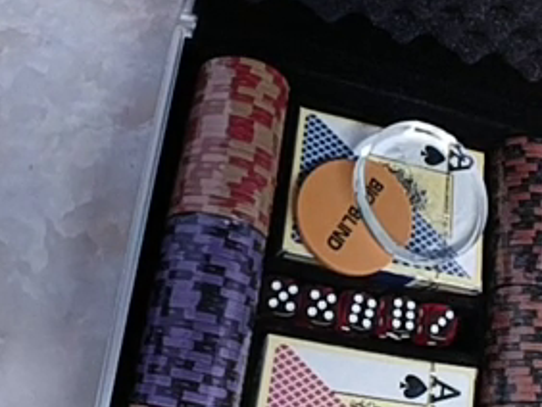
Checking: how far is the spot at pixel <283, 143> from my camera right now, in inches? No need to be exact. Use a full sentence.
The range from the camera to the spot at pixel <283, 143> is 11 in.
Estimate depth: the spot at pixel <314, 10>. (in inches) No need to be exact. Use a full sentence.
The camera is separated from the spot at pixel <314, 10> by 11 in.
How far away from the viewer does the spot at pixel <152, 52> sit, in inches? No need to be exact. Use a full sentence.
The spot at pixel <152, 52> sits 12 in from the camera.
